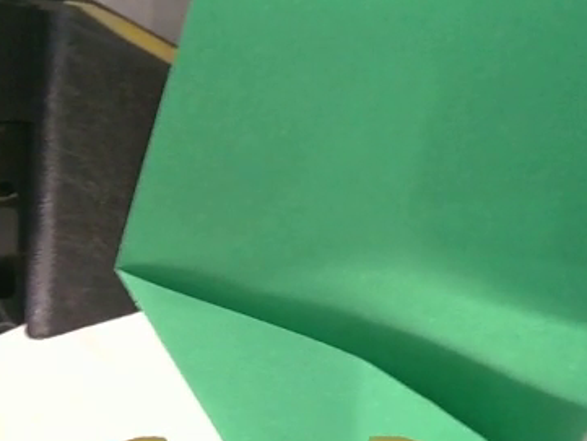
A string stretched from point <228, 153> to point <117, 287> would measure 3.3 cm.
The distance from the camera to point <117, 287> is 11.8 cm.
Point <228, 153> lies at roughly 10.8 cm from the camera.
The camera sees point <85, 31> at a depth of 10.0 cm.
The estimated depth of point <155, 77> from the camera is 10.7 cm.
